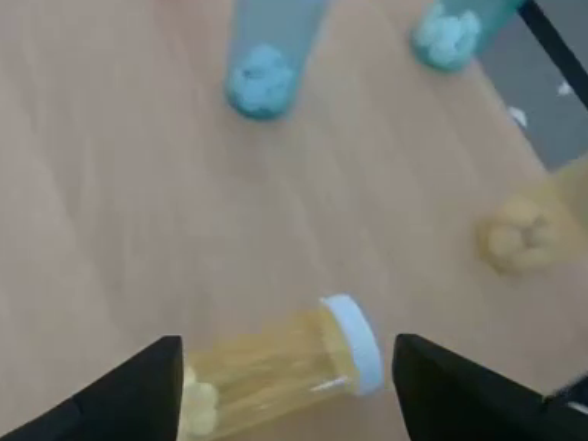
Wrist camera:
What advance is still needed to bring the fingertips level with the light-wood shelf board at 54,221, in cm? 4.6
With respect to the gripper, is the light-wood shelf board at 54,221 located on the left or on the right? left
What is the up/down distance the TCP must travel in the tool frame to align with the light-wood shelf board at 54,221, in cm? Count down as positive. -1.8
